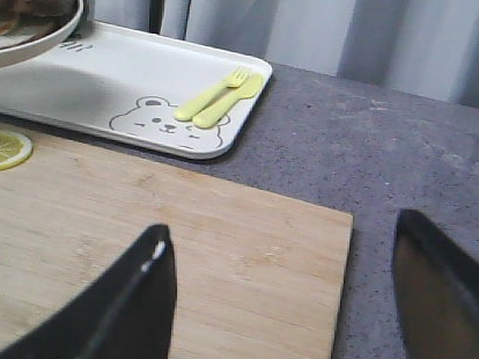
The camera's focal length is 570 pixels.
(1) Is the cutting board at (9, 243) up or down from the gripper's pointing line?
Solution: down
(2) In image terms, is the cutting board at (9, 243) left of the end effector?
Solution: Yep.
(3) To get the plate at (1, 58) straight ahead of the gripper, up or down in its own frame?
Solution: down
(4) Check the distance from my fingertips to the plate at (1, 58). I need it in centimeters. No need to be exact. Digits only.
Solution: 42
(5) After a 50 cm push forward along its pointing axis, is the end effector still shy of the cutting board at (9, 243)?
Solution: Nope.
